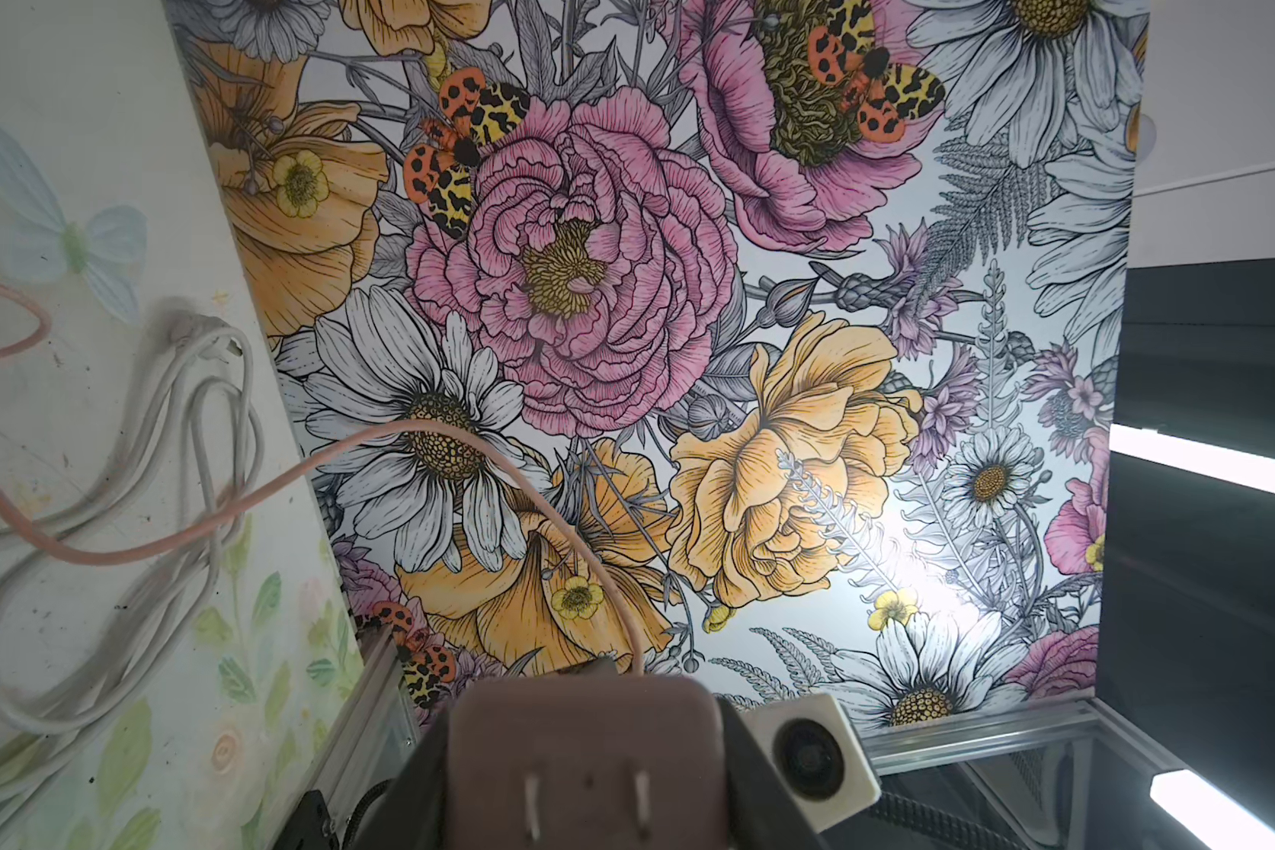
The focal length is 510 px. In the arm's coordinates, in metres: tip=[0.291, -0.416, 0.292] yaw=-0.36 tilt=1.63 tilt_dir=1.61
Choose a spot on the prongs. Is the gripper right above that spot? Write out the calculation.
Prongs: at (642, 805)
Where the gripper would land: left of the image
Gap right in the image ~ -0.003 m
Gap up in the image ~ -0.021 m
Image right, in the arm's axes = (cos(yaw), sin(yaw)) = (cos(-0.36), sin(-0.36)) = (0.936, -0.352)
Image up, in the arm's axes = (-sin(yaw), cos(yaw)) = (0.352, 0.936)
Move = gap right * image right + gap up * image up = -0.003 * (0.936, -0.352) + (-0.021) * (0.352, 0.936) = (-0.010, -0.019) m
Target = tip + move = (0.291, -0.416) + (-0.010, -0.019) = (0.281, -0.435) m
Length of the move = sqrt((-0.010)**2 + (-0.019)**2) = 0.021 m
Lined up (within 0.02 m)? 0.021 >= 0.02, so no
